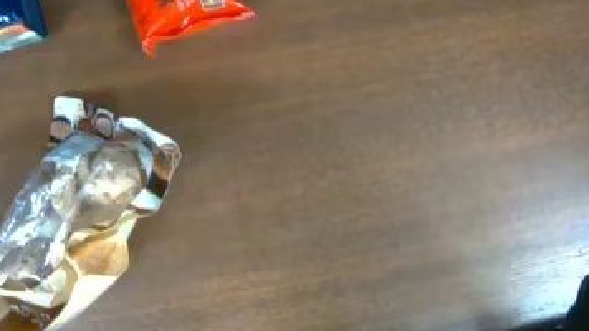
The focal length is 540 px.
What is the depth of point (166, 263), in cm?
41.4
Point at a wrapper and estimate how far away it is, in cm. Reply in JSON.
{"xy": [55, 262], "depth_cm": 35.8}
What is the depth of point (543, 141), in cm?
44.8
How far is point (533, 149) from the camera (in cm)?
44.6
